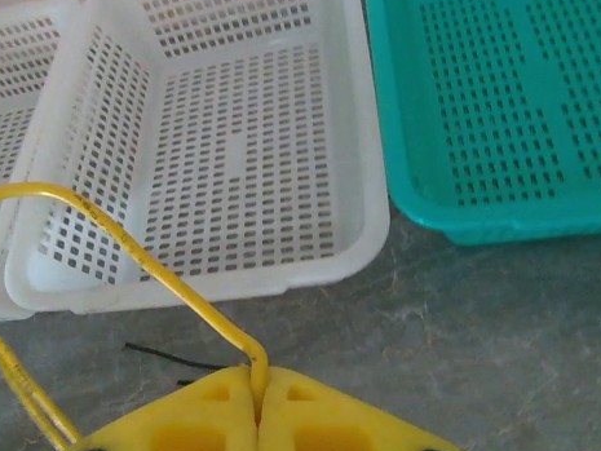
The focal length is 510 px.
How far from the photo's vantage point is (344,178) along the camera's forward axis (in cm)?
42.4

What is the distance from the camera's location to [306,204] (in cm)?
42.5

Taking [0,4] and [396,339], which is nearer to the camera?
[396,339]

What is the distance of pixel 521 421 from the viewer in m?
0.325

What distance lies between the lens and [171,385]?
0.385 m

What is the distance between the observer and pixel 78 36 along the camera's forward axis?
0.451 m

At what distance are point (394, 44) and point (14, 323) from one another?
40.6 centimetres

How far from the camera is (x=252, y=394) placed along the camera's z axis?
81 millimetres

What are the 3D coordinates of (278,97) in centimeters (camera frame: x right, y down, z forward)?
(-2.2, -12.5, 48.8)

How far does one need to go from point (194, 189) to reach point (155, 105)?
0.126 metres

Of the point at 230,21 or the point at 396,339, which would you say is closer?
the point at 396,339

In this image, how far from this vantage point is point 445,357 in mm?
351

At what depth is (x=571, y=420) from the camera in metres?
0.319

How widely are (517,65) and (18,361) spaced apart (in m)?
0.502

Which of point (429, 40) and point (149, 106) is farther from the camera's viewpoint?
point (149, 106)

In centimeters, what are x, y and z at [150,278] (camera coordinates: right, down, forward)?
(-13.2, 4.6, 43.6)

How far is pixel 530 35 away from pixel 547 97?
72 millimetres
